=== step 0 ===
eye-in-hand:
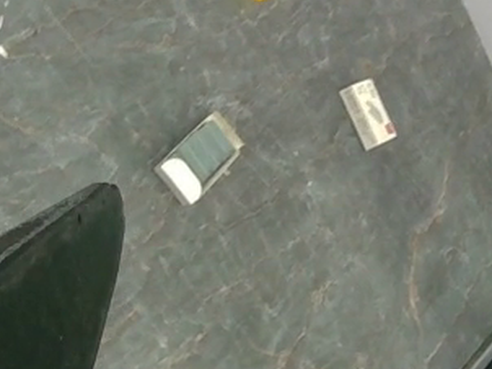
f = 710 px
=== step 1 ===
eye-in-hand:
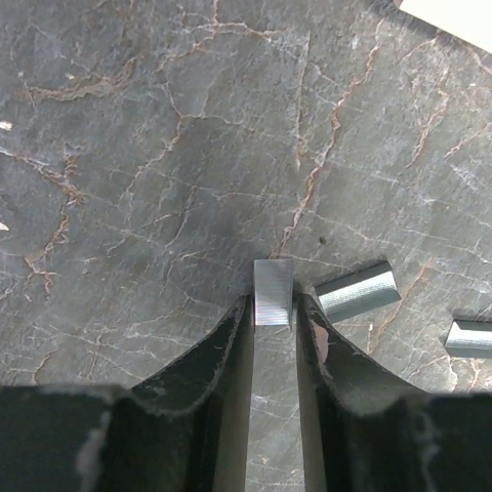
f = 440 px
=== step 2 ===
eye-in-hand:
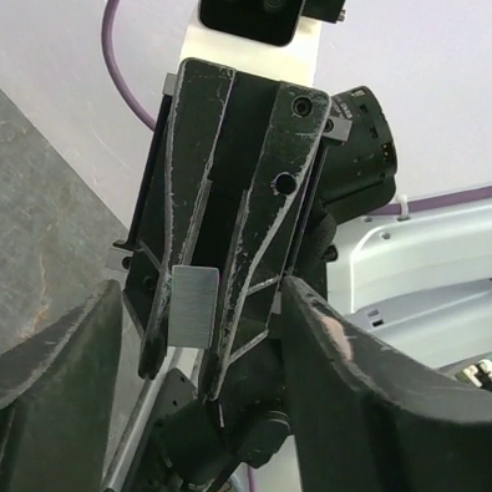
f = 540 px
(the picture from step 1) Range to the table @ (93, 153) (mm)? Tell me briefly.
The table @ (93, 153) sits 125 mm from the camera.
